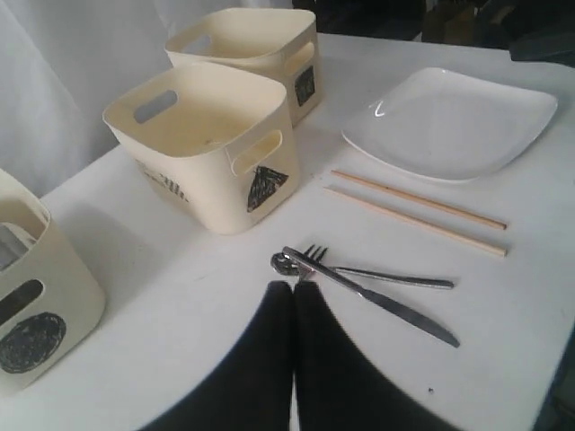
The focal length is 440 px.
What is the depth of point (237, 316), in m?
0.482
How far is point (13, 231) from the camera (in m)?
0.602
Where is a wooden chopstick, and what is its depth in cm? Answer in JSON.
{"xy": [382, 188], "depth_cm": 57.9}
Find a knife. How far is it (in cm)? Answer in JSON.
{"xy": [406, 313], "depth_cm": 43.8}
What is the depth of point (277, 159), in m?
0.551
